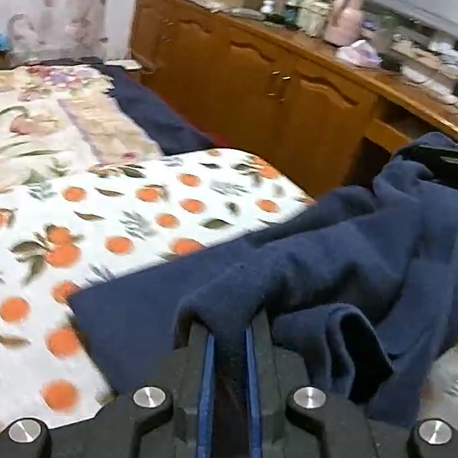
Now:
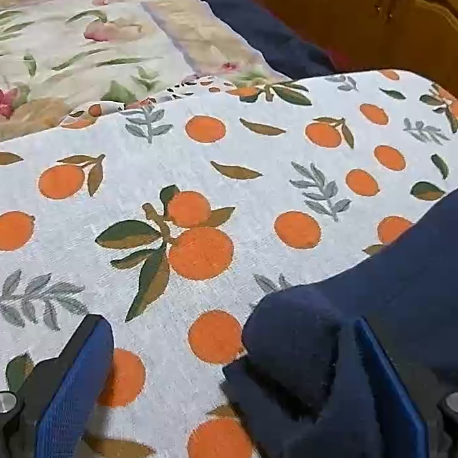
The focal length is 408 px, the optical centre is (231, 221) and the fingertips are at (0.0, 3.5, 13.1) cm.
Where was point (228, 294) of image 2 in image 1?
[75, 274]
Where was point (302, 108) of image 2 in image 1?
[137, 179]
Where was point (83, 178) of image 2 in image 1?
[4, 220]
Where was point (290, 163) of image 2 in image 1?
[122, 212]
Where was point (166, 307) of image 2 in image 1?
[42, 279]
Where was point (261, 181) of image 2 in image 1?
[103, 221]
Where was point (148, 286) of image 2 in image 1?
[34, 270]
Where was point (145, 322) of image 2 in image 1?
[31, 286]
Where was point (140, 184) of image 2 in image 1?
[34, 223]
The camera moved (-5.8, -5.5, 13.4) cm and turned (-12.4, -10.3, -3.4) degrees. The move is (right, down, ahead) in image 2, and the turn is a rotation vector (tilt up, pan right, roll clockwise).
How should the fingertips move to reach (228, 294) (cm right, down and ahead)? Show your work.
In image 1: (75, 274)
Lens distortion: large, but it has little effect on this depth
Without the rotation = (75, 274) rotated by (12.4, 10.3, 3.4) degrees = (155, 178)
Disparity in y = 178 - 294 = -116 px
Pixels from centre = 178 - 221 = -43 px
Depth = (focal length × move down - pixels from centre × move ahead) / disparity = (408 × (-5.5) - (-43) × 13.4) / (-116) = (-2244 - (-576.2)) / (-116) = -1667.8 / (-116) = 14.4 cm
Right of the camera = (x - centre x) × depth / focal length = (228 - 231) × 14.4 / 408 = -0.1 cm
Down from the camera = (y - centre y) × depth / focal length = (294 - 221) × 14.4 / 408 = 2.6 cm
Offset = (right, down, depth) - fingertips = (-0.1, 2.6, 14.4) - (0.0, 3.5, 13.1) = (-0.1, -0.9, 1.3) cm
Between the fingers? maybe
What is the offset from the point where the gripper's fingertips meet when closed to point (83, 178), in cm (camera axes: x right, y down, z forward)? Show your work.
In image 1: (4, 220)
Lens distortion: large, but it has little effect on this depth
Without the rotation = (4, 220) rotated by (12.4, 10.3, 3.4) degrees = (91, 123)
Disparity in y = 123 - 178 = -55 px
Pixels from centre = 123 - 221 = -98 px
Depth = (focal length × move down - pixels from centre × move ahead) / disparity = (408 × (-5.5) - (-98) × 13.4) / (-55) = (-2244 - (-1313.2)) / (-55) = -930.8 / (-55) = 16.9 cm
Right of the camera ≈ -6.5 cm
Down from the camera ≈ -1.9 cm
Offset = (right, down, depth) - fingertips = (-6.5, -1.9, 16.9) - (0.0, 3.5, 13.1) = (-6.5, -5.4, 3.8) cm
Between the fingers? no
